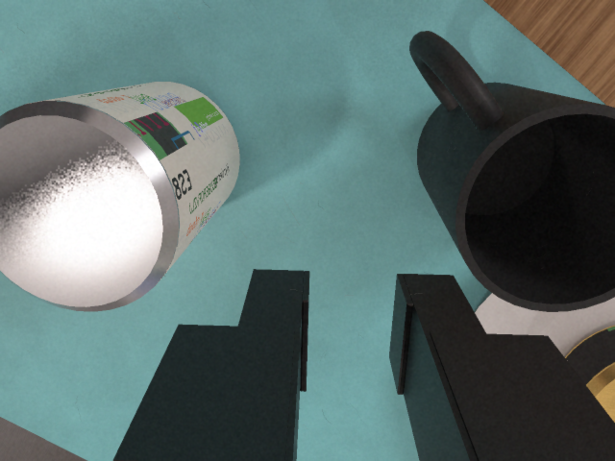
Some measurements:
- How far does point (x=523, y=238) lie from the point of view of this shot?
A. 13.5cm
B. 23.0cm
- B
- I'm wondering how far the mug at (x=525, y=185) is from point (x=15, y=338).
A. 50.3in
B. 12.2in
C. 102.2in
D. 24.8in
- B
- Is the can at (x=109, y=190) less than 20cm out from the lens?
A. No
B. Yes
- B
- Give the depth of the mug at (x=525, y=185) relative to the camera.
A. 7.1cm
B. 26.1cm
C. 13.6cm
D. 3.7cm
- B
